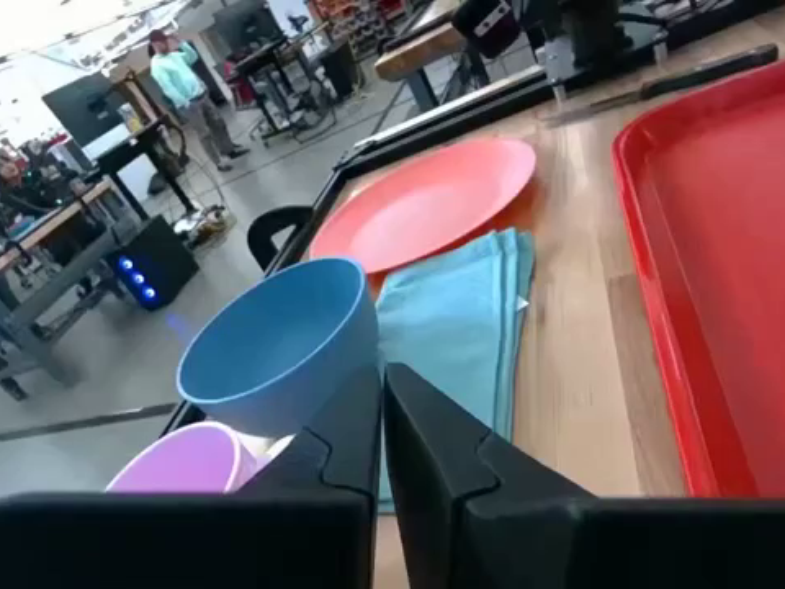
What is the remaining forward travel for the fingers to reach the tray @ x=736, y=161? Reply in plain English. The approach-axis offset between the TCP and the tray @ x=736, y=161 is 0.290 m.
What is the fingertip distance to the blue bowl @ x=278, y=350? Reply in plain English. From the fingertips, the distance to the blue bowl comes to 0.330 m.
Q: lateral offset of the tray @ x=736, y=161 from the end effector's fingertips. Reply in plain English. The left/right displacement of the tray @ x=736, y=161 relative to the tool tip is 0.273 m to the right.
